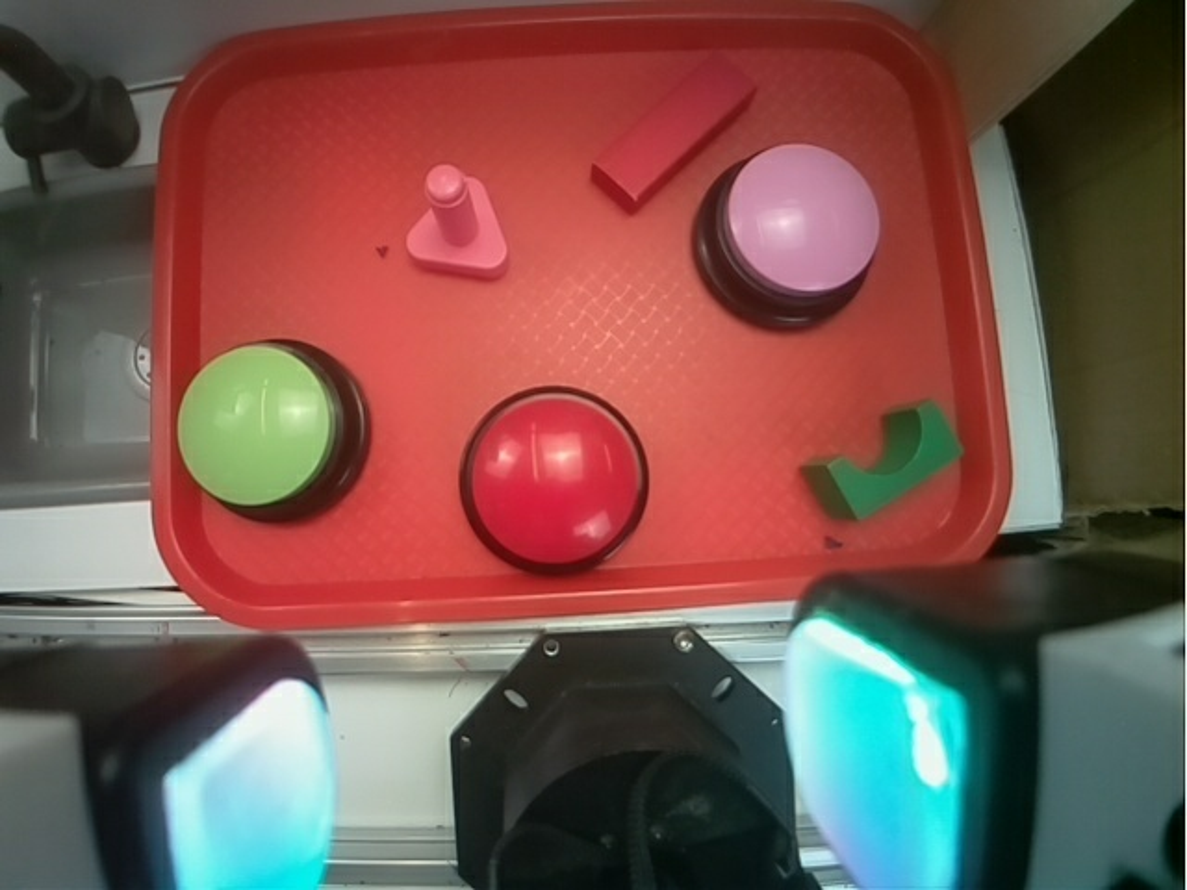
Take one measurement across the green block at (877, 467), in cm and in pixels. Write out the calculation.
True size: about 6.8 cm
Edges: (819, 504), (949, 422)
Apparent size = sqrt((949 - 819)^2 + (504 - 422)^2) = 154 px
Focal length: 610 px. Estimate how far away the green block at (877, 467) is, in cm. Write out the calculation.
Distance = focal length * true size / apparent size = 610 * 6.8 / 154 = 26.9 cm
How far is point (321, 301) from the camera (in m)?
0.30
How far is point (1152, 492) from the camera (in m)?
0.26
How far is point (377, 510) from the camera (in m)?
0.29
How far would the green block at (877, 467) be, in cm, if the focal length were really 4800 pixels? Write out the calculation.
Distance = focal length * true size / apparent size = 4800 * 6.8 / 154 = 211.9 cm
